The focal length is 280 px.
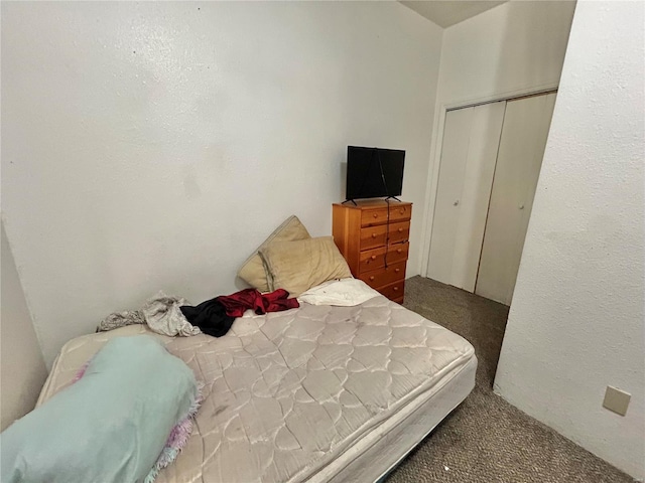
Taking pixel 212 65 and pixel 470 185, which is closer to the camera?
pixel 212 65

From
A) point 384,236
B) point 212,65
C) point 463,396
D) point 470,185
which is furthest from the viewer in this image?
point 470,185

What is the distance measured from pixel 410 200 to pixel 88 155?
271 centimetres

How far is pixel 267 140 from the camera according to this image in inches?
78.7

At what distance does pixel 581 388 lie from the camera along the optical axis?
53.4 inches

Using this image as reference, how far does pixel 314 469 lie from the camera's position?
0.85 meters

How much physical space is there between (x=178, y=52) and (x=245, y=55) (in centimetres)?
40

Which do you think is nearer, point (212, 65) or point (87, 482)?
point (87, 482)

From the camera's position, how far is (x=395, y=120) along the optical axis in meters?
2.71

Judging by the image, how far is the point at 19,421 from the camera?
0.76 meters

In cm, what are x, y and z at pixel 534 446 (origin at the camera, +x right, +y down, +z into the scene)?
(103, 99, 136)

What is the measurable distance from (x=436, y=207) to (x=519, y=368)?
77.5 inches

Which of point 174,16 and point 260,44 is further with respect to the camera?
point 260,44

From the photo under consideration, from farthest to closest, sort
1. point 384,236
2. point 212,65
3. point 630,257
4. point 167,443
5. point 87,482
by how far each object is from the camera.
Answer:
point 384,236 > point 212,65 > point 630,257 > point 167,443 > point 87,482

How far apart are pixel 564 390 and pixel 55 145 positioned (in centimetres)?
281

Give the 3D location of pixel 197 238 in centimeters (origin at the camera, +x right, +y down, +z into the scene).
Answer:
(-84, -2, 187)

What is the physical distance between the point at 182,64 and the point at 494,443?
260 cm

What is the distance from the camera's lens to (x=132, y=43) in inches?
57.7

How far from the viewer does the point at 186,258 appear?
187 centimetres

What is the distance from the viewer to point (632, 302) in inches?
46.3

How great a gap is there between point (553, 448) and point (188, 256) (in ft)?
7.41

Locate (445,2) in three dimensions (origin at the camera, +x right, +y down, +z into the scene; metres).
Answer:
(1.06, -2.06, 2.42)

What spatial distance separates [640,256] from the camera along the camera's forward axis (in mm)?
1136
